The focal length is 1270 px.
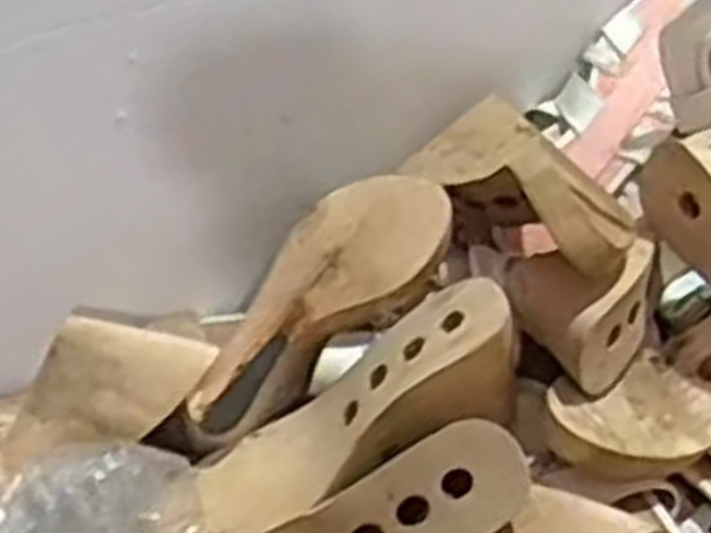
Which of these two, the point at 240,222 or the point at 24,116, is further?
the point at 240,222

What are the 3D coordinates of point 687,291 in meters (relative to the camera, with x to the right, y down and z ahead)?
(0.209, 0.015, 0.781)

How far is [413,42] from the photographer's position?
835mm

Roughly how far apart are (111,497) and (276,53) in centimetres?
29.4

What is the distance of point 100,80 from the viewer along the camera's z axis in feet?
2.476

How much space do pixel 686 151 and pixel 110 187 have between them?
34.1 centimetres

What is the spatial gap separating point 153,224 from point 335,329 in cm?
13.2

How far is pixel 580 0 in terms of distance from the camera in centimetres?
85.6

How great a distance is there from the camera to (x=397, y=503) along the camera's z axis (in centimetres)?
65.5

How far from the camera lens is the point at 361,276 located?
0.780 m

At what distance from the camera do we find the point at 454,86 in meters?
0.861

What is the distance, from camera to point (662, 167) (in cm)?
71.7

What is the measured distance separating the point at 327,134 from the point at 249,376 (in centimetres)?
17.8

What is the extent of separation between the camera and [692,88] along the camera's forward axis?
2.648ft

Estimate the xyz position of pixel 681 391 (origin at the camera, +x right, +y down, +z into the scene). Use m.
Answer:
(0.190, 0.073, 0.723)

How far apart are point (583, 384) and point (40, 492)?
28.1cm

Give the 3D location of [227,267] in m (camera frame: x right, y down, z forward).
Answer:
(-0.080, 0.001, 0.857)

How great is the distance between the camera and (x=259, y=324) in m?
0.765

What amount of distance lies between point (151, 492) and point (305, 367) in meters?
0.145
